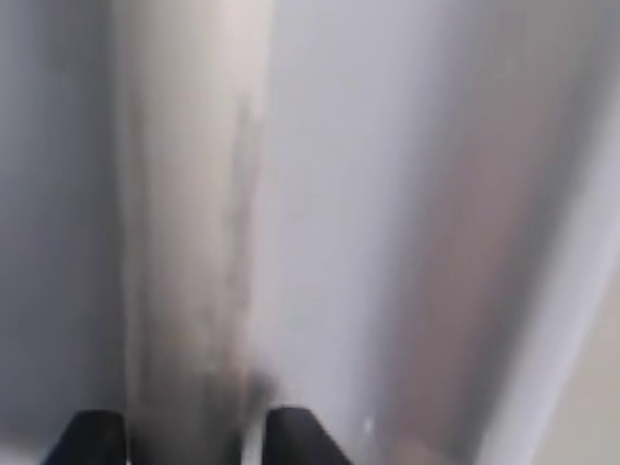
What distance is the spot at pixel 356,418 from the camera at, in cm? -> Somewhere near 13.0 centimeters.
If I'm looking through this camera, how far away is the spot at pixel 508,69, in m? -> Around 0.099 meters.
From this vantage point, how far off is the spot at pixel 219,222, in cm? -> It's roughly 9.7 centimeters from the lens.
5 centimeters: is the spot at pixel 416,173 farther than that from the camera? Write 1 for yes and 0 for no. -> 1
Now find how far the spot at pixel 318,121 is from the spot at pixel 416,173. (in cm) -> Straight line: 1.3 centimeters.
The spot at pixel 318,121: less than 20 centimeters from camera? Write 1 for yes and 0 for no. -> 1
